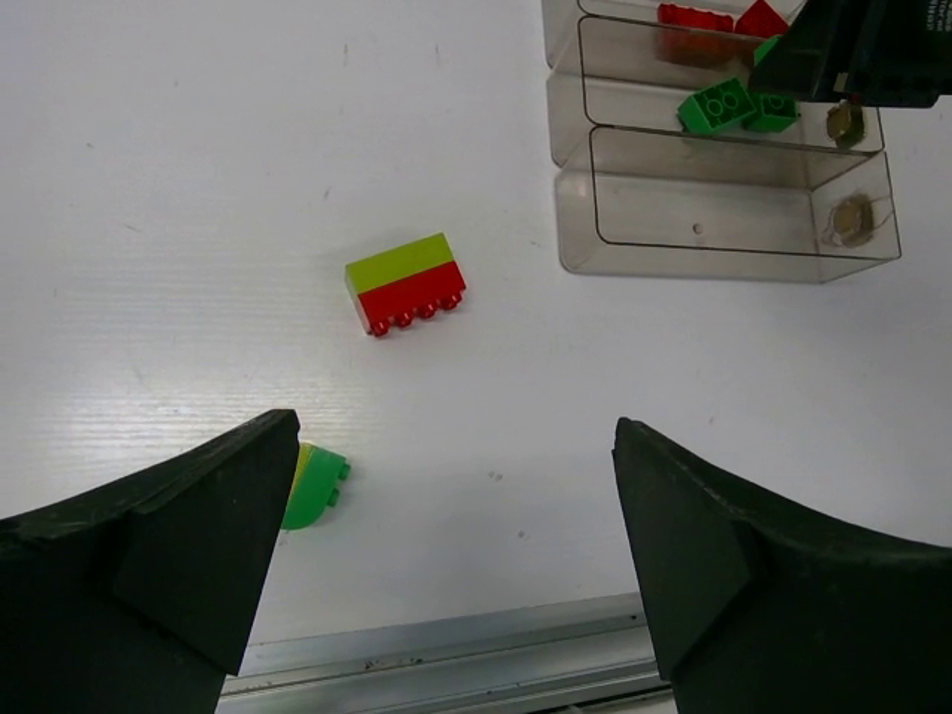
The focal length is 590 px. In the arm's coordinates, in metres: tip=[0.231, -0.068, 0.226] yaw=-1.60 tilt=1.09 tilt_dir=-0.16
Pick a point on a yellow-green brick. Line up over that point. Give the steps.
Yellow-green brick: at (424, 253)
Going straight down, the gripper lands at: (380, 455)
Offset right in the picture ~ 0.019 m
Offset up in the picture ~ 0.120 m
Picture right, in the arm's axes = (cos(yaw), sin(yaw)) = (cos(-1.60), sin(-1.60)) = (-0.029, -1.000)
Picture up, in the arm's axes = (-sin(yaw), cos(yaw)) = (1.000, -0.029)
Move = offset right * picture right + offset up * picture up = 0.019 * (-0.029, -1.000) + 0.120 * (1.000, -0.029) = (0.119, -0.022) m
Target = tip + move = (0.231, -0.068) + (0.119, -0.022) = (0.350, -0.090) m
Length of the move = sqrt(0.119**2 + (-0.022)**2) = 0.121 m
Lined up to begin with (within 0.02 m)? 0.121 >= 0.02, so no
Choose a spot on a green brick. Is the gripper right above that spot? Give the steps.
Green brick: at (719, 107)
Going straight down, the gripper lands at: (380, 455)
Offset right in the picture ~ 0.237 m
Offset up in the picture ~ 0.260 m
Picture right, in the arm's axes = (cos(yaw), sin(yaw)) = (cos(-1.60), sin(-1.60)) = (-0.029, -1.000)
Picture up, in the arm's axes = (-sin(yaw), cos(yaw)) = (1.000, -0.029)
Move = offset right * picture right + offset up * picture up = 0.237 * (-0.029, -1.000) + 0.260 * (1.000, -0.029) = (0.253, -0.245) m
Target = tip + move = (0.231, -0.068) + (0.253, -0.245) = (0.484, -0.313) m
Length of the move = sqrt(0.253**2 + (-0.245)**2) = 0.352 m
Lined up (within 0.02 m)? 0.352 >= 0.02, so no
